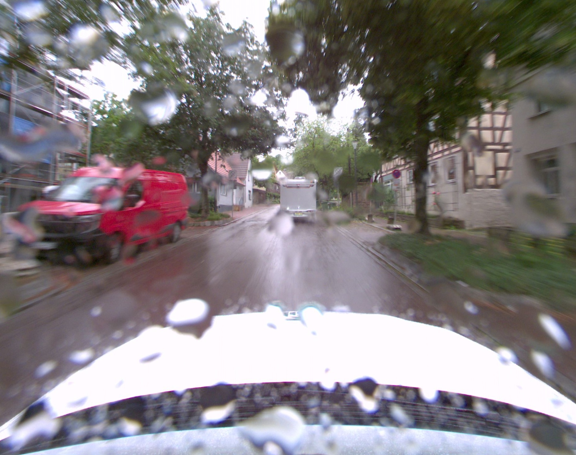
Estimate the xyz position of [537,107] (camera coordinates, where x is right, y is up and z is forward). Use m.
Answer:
(8.10, 3.84, 9.51)

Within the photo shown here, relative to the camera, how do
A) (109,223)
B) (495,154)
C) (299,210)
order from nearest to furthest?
(109,223)
(495,154)
(299,210)

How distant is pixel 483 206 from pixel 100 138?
25091 millimetres

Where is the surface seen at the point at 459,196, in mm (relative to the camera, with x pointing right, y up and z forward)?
(7865, 1456, 13925)

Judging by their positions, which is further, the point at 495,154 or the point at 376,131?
the point at 495,154

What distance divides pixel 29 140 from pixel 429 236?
9360 mm

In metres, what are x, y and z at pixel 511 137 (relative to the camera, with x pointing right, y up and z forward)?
(7.78, 3.09, 10.33)

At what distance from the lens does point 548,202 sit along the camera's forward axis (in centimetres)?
923

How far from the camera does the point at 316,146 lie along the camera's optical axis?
2763 cm

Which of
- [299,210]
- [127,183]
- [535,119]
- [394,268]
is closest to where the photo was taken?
[394,268]

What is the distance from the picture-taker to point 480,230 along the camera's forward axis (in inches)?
516

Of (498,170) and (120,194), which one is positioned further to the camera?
(498,170)

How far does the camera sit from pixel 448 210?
14.8m

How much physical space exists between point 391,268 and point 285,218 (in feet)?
39.3

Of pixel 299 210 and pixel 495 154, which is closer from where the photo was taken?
pixel 495 154

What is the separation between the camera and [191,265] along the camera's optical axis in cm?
684

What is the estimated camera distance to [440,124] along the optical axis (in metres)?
10.0

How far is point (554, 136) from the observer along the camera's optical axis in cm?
876

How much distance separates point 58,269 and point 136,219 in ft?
6.85

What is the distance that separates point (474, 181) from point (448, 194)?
141cm

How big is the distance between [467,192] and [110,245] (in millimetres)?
13854

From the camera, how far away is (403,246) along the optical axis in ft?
24.7

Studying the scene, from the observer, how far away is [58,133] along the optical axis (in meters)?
19.2
